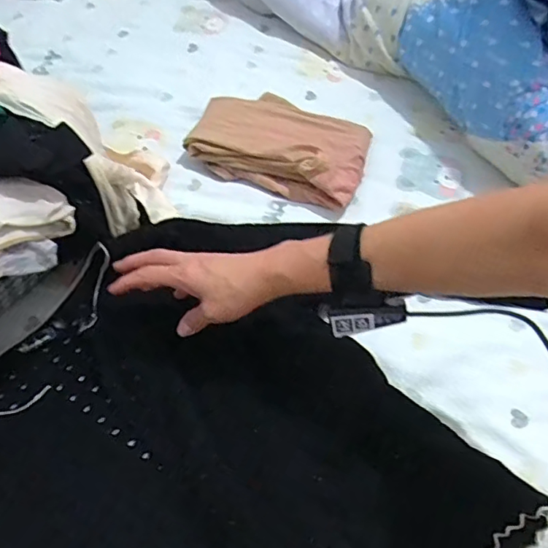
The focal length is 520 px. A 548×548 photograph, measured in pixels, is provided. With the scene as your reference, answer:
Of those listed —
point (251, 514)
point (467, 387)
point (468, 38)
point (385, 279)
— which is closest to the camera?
point (385, 279)

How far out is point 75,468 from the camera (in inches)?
19.34

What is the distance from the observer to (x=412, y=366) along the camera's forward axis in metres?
0.566

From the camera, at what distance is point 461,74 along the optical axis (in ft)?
2.347

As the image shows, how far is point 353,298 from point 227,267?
119 millimetres

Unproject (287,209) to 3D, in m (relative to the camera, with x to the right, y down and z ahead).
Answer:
(0.017, -0.087, 0.699)

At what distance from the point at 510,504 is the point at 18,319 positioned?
1.781 ft

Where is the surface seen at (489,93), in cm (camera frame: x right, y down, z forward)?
(27.7, -23.3, 67.8)

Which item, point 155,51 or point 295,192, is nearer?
point 295,192

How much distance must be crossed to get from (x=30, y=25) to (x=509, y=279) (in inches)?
37.73

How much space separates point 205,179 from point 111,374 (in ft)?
1.029

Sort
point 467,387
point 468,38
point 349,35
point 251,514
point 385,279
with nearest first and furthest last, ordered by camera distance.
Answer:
1. point 385,279
2. point 251,514
3. point 467,387
4. point 468,38
5. point 349,35

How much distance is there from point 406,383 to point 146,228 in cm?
35.2

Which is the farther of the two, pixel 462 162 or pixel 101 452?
pixel 462 162

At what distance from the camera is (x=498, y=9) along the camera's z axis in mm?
682

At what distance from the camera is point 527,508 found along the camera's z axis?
46.3cm

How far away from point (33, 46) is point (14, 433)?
70.9 cm

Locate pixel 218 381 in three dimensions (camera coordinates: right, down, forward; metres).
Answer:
(-0.057, 0.111, 0.538)

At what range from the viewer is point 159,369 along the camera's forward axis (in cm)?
54.8

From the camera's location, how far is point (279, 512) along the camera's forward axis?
483 mm

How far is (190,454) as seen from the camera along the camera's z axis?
1.654ft

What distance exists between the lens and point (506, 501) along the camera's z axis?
1.546 feet

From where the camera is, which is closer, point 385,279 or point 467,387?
point 385,279
